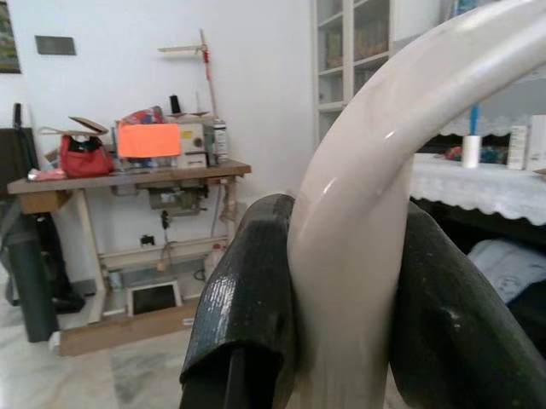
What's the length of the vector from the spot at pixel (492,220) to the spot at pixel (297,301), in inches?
39.6
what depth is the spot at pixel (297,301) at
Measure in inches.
2.5
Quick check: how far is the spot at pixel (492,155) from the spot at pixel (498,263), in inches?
13.9
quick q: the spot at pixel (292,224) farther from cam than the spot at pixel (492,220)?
no
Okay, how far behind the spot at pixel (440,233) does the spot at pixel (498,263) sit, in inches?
31.3
